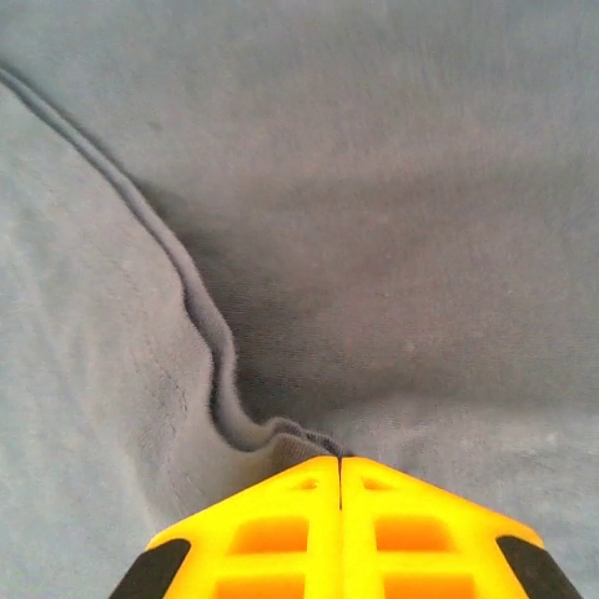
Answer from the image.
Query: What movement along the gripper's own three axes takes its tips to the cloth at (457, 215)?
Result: 2.6 cm to the right, 4.2 cm up and 3.6 cm forward to reach the cloth at (457, 215).
